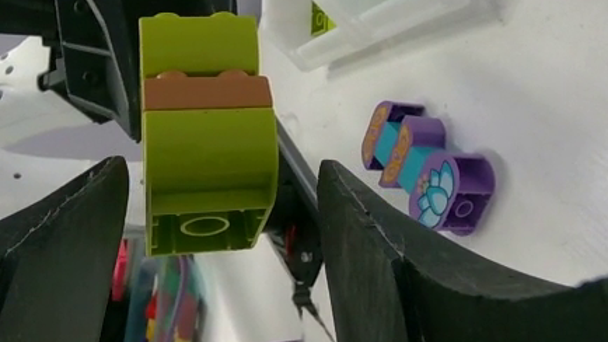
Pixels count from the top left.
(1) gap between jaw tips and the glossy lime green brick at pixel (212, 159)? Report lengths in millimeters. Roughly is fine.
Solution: Approximately 15 mm
